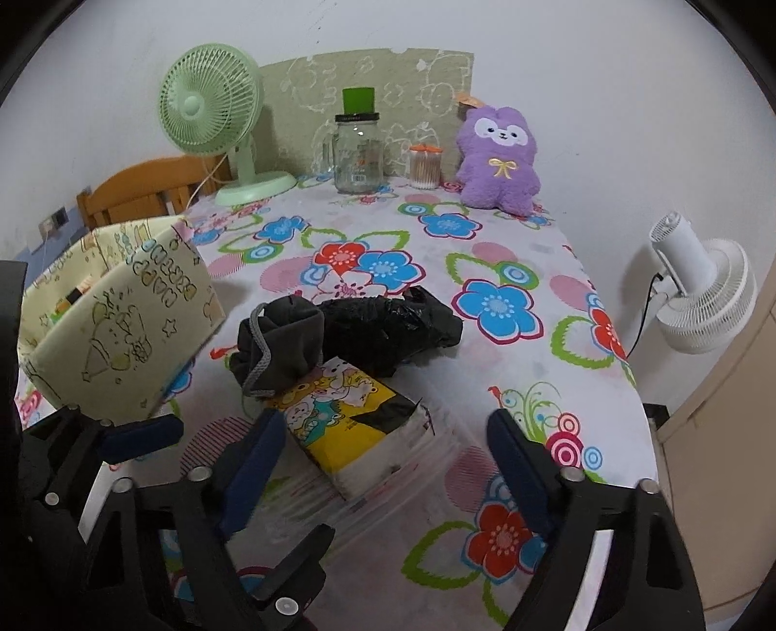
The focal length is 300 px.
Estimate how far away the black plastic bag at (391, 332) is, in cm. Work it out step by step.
Real span ≈ 4.2 cm
Opposite edges: (386, 298), (397, 366)
Apparent span = √((397 − 386)² + (366 − 298)²) = 69 px
Depth = focal length × real span ÷ apparent span = 300 × 4.2 ÷ 69 = 18.3 cm
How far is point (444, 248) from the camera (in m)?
0.320
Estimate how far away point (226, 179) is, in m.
0.610
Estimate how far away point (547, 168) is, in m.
0.470
